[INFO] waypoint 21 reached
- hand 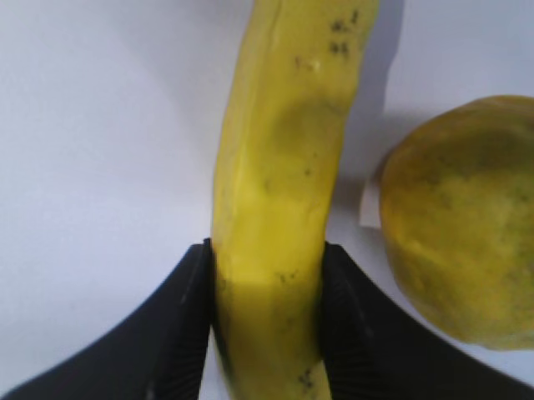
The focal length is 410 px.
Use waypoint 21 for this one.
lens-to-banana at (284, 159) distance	9.4 cm
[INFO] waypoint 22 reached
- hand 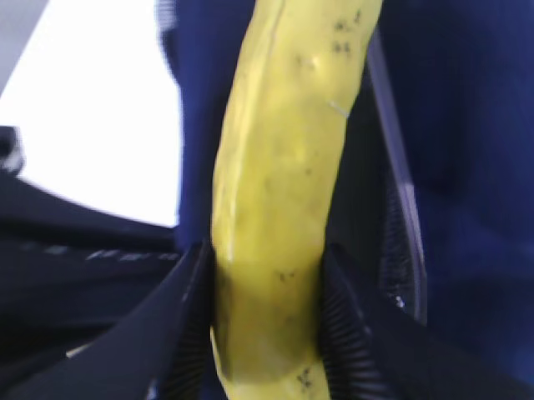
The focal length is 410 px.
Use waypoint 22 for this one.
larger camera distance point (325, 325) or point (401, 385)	point (325, 325)
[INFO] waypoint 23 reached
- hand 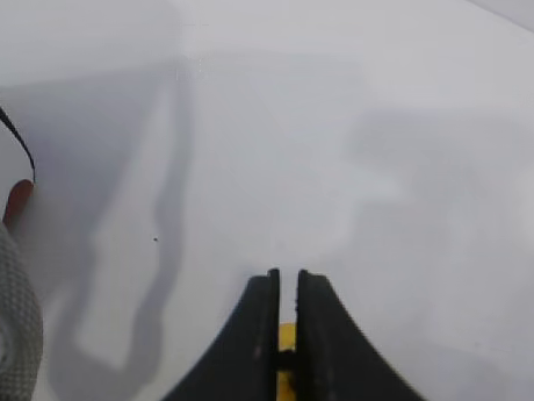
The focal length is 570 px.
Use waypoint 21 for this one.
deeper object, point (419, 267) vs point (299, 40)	point (419, 267)
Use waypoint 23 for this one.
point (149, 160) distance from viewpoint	29.6 cm
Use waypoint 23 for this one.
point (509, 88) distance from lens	33.3 cm
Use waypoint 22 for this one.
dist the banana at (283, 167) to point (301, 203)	1.0 cm
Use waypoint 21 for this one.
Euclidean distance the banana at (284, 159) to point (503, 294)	6.4 cm
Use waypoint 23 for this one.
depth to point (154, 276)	25.8 cm
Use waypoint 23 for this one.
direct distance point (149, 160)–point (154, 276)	6.7 cm
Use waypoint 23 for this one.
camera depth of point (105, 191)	28.4 cm
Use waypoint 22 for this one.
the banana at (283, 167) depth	9.7 cm
